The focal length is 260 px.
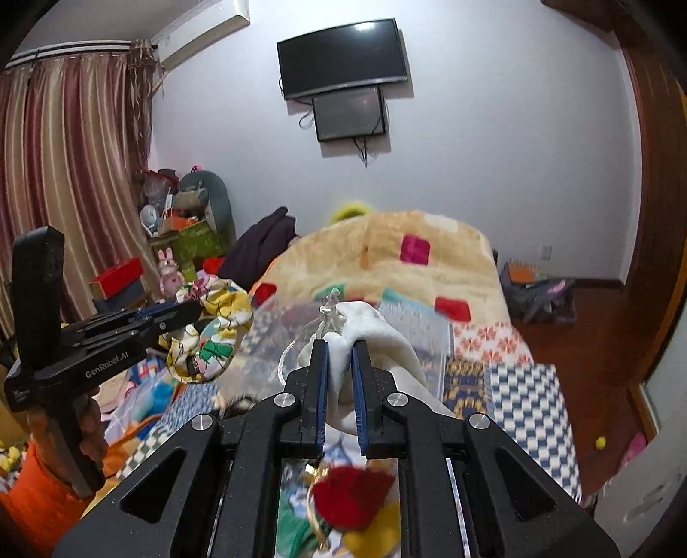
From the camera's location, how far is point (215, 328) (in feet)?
0.593

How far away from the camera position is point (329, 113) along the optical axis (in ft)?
4.166

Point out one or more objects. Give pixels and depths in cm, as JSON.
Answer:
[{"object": "red yarn ball", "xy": [354, 493], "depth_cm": 18.2}, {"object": "white pouch", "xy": [373, 330], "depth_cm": 11.8}]

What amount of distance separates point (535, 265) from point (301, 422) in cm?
188.5

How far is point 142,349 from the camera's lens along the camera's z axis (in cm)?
12.9

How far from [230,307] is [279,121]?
164.0cm

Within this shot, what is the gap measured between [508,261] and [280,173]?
5.083ft

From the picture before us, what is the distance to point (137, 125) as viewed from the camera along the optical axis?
140.0 cm

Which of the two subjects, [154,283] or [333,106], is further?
[154,283]

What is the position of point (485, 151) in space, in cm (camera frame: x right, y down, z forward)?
(85.0, -75.5, 119.0)

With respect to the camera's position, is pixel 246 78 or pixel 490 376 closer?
pixel 490 376

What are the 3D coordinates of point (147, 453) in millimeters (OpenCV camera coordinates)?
(-234, 210, 215)

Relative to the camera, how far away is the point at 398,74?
1063mm

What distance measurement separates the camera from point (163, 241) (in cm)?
147.7

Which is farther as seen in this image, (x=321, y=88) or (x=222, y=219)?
(x=222, y=219)

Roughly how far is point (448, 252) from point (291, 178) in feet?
3.985

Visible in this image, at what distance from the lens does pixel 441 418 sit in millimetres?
70

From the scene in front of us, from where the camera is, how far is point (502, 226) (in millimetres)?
1363
